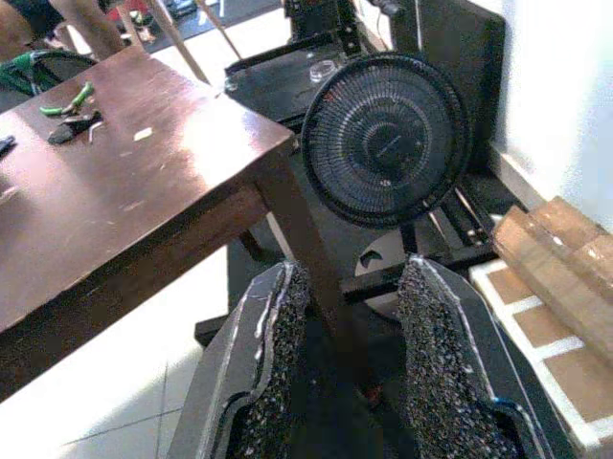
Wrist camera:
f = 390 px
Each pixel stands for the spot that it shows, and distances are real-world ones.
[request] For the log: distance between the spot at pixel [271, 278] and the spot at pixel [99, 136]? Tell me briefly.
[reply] approx 59.4 cm
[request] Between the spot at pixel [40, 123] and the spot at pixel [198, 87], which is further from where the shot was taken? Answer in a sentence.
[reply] The farther one is the spot at pixel [40, 123].
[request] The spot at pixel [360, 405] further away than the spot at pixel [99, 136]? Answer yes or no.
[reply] Yes
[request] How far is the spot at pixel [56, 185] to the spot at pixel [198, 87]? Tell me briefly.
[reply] Approximately 23.8 cm.
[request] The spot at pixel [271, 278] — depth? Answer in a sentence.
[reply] Its depth is about 9.7 cm.
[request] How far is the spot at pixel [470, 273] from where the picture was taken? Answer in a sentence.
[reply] It's about 87.8 cm away.
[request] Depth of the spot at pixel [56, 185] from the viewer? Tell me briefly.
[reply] Approximately 51.0 cm.
